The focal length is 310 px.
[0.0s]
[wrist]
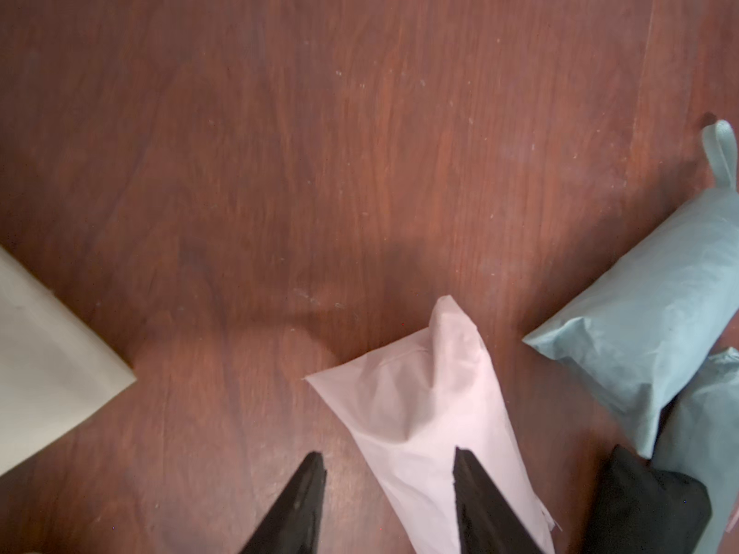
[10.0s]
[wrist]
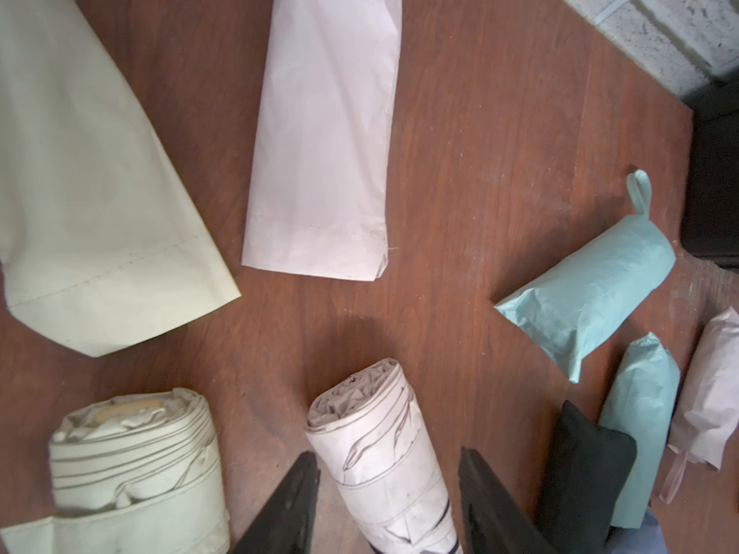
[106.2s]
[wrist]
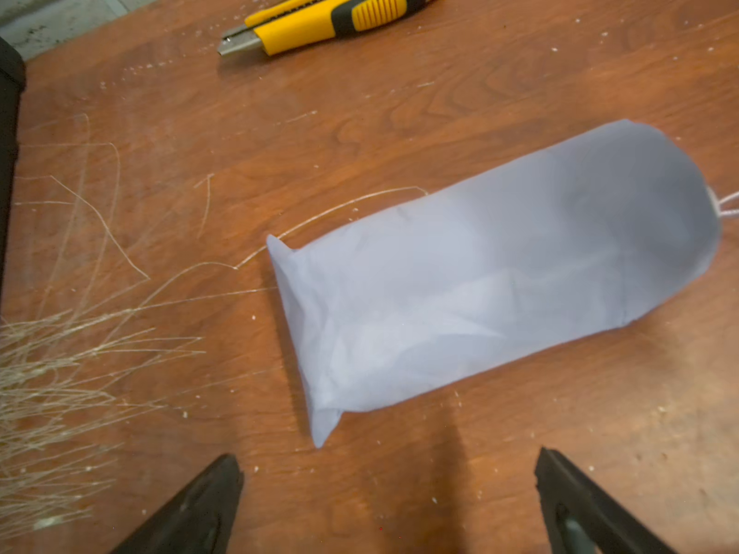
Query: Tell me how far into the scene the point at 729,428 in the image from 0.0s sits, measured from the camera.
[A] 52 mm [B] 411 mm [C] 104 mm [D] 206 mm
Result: D
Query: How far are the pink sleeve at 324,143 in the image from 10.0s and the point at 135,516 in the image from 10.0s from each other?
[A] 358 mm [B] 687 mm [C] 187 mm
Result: C
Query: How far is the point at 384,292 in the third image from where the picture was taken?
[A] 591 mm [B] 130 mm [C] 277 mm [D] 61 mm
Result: B
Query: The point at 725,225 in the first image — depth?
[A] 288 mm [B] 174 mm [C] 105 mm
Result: B
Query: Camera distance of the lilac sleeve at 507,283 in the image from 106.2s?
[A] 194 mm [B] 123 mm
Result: B
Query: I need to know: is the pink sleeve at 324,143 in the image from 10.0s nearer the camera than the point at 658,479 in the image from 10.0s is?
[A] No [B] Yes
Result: B
